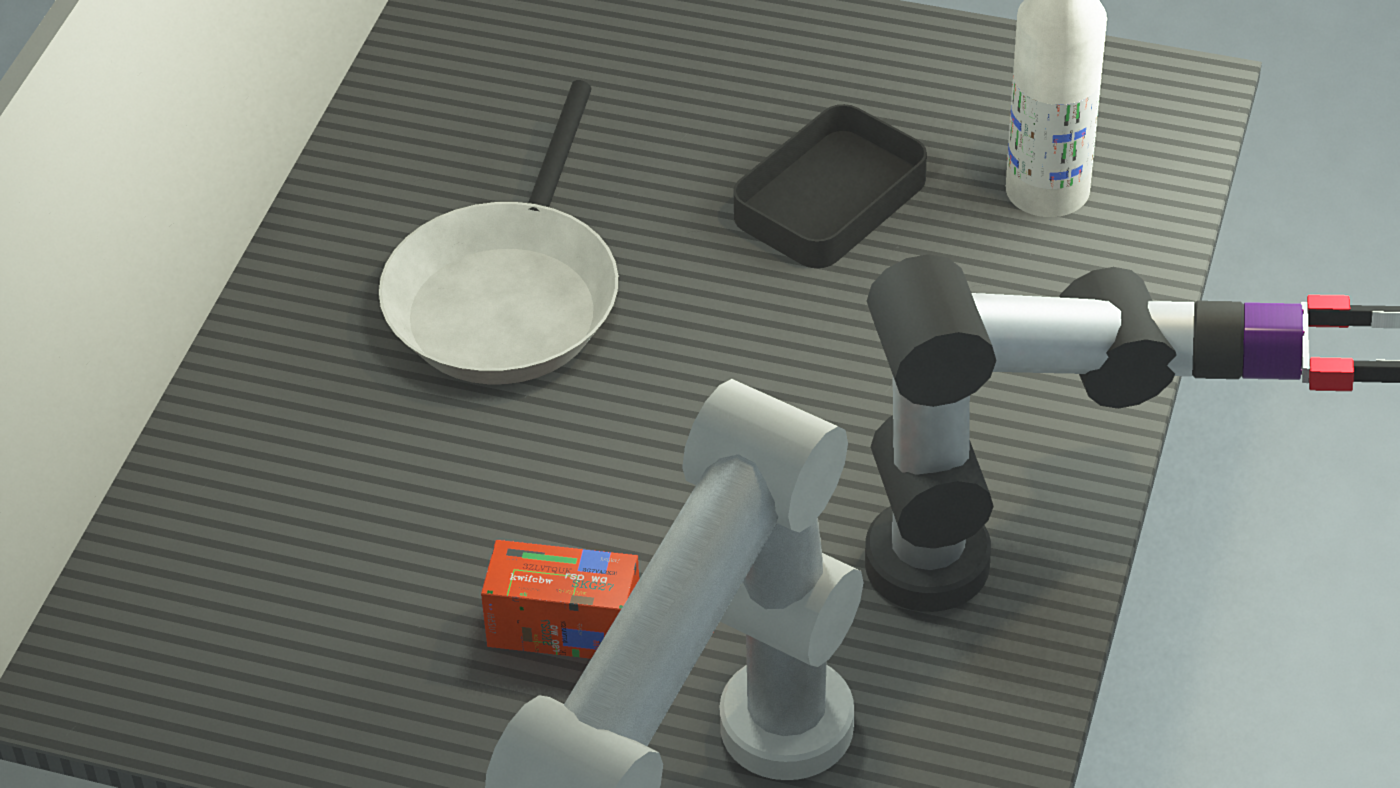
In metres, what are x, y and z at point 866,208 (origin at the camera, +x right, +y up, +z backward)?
(0.171, 0.190, -3.098)

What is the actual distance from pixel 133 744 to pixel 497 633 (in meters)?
0.339

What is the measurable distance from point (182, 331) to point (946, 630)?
2.721 feet

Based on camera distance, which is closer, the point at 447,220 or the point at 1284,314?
the point at 1284,314

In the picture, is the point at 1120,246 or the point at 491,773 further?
the point at 1120,246

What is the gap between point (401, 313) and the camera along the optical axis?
9.979 feet

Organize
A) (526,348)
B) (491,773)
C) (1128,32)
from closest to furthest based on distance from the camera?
1. (491,773)
2. (526,348)
3. (1128,32)

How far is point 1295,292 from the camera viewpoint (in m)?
4.074

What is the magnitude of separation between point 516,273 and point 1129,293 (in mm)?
669

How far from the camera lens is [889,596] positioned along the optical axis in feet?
9.132

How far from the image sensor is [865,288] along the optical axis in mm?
3074

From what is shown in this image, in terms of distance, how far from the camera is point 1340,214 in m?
4.176

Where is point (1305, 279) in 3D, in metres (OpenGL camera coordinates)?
(0.819, 0.155, -4.090)

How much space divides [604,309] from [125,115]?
0.523m

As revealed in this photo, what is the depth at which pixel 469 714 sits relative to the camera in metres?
2.715

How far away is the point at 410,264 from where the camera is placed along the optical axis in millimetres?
3076

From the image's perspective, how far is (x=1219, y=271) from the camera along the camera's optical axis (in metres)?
4.105
